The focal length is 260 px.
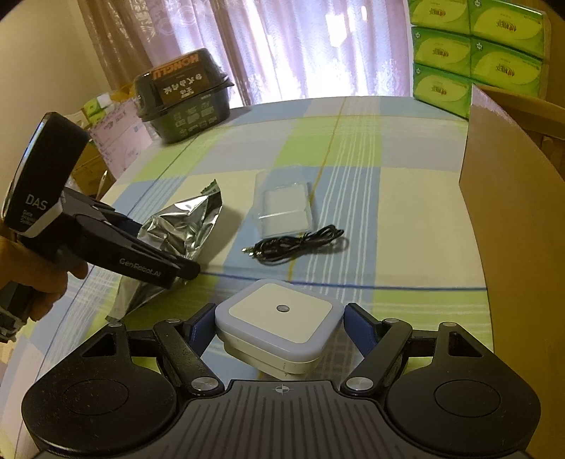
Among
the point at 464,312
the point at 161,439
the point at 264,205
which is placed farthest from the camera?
the point at 264,205

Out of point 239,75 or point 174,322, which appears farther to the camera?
point 239,75

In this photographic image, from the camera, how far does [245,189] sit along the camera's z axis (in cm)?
33.7

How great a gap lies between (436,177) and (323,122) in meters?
0.228

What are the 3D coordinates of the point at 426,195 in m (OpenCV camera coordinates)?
(0.163, -0.055, 0.263)

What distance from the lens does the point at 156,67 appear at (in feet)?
1.264

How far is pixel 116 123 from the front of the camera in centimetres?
94.9

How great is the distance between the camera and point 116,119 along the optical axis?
3.124ft

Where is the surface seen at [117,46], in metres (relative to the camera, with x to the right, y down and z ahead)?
(-1.077, -1.300, 1.100)

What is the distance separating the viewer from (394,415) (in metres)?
0.044

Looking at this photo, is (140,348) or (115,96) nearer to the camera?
(140,348)

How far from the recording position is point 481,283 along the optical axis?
181 millimetres

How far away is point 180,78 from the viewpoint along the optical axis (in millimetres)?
415

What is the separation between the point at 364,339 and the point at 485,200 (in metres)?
0.186

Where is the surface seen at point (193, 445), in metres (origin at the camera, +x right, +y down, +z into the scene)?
(-0.017, 0.038, 0.037)

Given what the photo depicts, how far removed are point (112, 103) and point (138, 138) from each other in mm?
261

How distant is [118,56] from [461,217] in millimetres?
1994

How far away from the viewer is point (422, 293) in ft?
0.634

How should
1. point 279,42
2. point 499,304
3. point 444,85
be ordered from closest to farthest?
point 499,304 → point 444,85 → point 279,42

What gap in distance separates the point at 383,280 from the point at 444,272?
0.057m

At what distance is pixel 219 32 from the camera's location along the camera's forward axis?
100.1 cm

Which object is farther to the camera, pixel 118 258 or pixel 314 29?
pixel 314 29

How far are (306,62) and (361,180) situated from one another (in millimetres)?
1217
